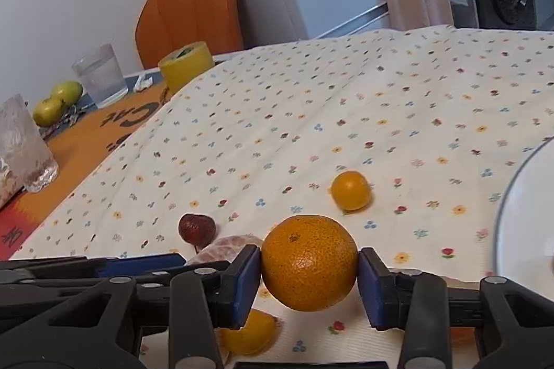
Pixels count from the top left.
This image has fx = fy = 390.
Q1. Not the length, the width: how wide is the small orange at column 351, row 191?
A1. The small orange at column 351, row 191: about 0.9 in.

